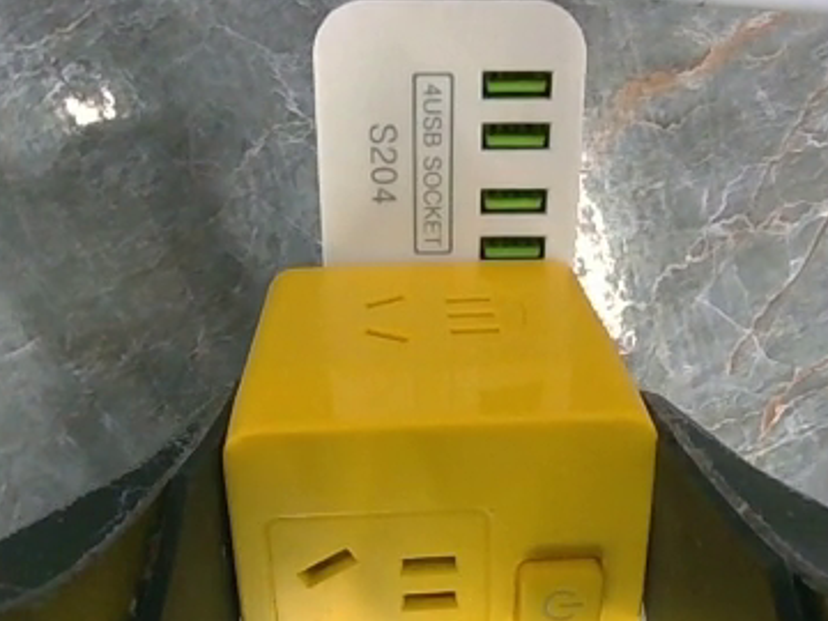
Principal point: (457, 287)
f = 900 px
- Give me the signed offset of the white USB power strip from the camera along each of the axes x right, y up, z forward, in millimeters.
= (-1, 33, 157)
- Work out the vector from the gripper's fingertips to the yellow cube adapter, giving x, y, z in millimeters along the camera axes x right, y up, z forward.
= (0, 1, -32)
